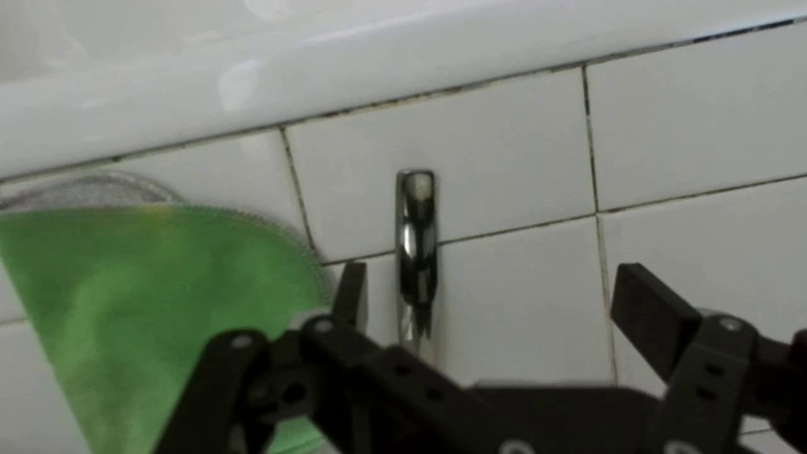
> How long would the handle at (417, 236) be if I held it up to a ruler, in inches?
2.7
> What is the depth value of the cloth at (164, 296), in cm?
16.7
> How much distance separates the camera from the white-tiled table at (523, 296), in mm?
186
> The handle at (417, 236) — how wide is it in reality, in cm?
1.6
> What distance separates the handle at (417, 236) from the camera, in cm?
17.5
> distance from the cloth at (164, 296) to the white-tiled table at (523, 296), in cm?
13.6
